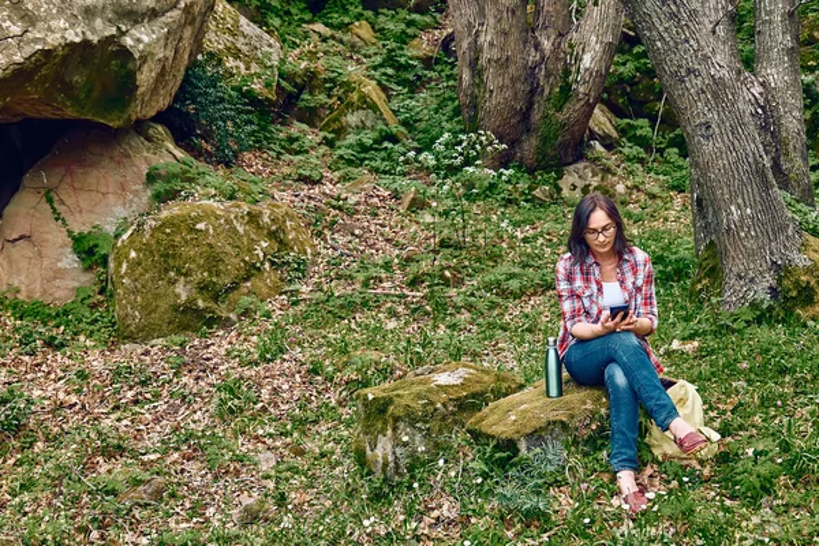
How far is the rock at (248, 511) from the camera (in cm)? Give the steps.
Edges: (234, 520), (266, 503)
Physical size ~ 24.5 cm
Size in the image = sqrt((266 - 234)**2 + (520 - 503)**2) = 36 px
Focal length ~ 800 px
Depth = focal length * physical size / size in the image = 800 * 24.5 / 36 = 544.4 cm
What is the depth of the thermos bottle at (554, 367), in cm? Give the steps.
Edges: (552, 337), (554, 398)
Physical size ~ 37.7 cm
Size in the image = sqrt((554 - 552)**2 + (398 - 337)**2) = 61 px
Depth = focal length * physical size / size in the image = 800 * 37.7 / 61 = 494.4 cm
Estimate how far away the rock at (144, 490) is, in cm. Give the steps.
Edges: (122, 502), (165, 480)
Physical size ~ 34.3 cm
Size in the image = sqrt((165 - 122)**2 + (502 - 480)**2) = 48 px
Depth = focal length * physical size / size in the image = 800 * 34.3 / 48 = 571.7 cm
